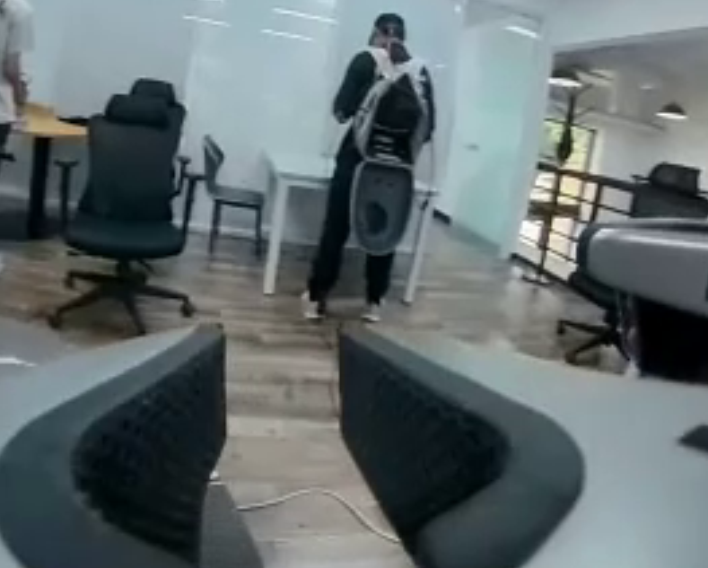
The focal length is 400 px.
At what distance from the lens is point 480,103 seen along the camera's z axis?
4.067m

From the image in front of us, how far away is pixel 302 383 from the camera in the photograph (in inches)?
69.93

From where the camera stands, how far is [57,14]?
78.69 inches

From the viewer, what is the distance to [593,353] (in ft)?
8.102

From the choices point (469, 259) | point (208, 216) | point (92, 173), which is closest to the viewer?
point (92, 173)

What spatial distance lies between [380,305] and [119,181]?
1.598 meters

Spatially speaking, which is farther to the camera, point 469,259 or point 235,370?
point 469,259

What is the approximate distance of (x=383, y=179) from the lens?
1.872 meters

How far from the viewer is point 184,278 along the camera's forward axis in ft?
7.617

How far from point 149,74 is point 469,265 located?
10.248 feet

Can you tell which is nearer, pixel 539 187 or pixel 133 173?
pixel 133 173

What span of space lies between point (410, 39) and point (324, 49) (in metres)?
0.760

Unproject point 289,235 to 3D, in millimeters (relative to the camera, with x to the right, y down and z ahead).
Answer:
(-521, -381, 3317)

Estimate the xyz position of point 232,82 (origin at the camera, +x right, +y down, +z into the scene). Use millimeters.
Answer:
(-889, -1475, 2665)

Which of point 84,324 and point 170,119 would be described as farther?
point 170,119

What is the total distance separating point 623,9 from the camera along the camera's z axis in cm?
253.2

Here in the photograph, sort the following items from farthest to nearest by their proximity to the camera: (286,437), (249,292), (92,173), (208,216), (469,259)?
(469,259) > (208,216) > (249,292) > (92,173) > (286,437)

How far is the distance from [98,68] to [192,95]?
2.510 ft

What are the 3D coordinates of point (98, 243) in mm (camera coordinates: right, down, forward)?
(-976, -102, 1396)

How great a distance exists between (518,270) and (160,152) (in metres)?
3.191

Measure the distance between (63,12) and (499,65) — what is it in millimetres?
4107

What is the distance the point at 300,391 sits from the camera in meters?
1.727

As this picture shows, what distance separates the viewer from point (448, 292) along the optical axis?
3.047 meters
